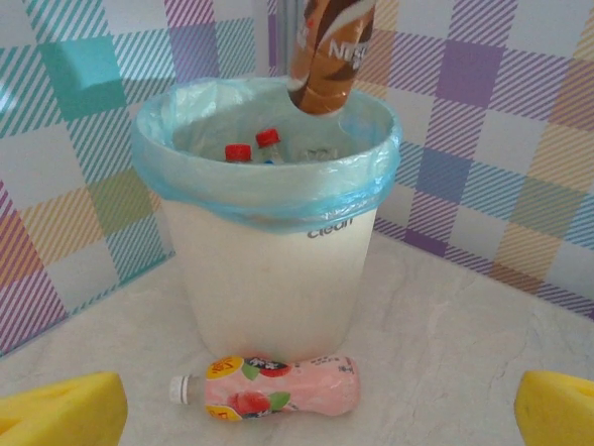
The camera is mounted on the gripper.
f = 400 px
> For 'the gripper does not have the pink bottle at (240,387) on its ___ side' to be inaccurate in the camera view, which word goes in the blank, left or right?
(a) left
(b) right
(a)
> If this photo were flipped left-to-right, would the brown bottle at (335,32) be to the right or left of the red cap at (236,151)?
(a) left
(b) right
(a)
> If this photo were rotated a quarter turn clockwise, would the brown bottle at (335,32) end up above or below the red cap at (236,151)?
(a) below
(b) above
(a)
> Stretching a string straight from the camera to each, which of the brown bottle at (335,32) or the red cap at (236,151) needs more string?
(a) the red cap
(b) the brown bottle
(a)
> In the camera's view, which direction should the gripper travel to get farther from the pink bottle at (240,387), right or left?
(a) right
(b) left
(a)
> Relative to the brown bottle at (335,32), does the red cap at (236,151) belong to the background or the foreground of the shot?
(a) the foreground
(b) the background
(b)
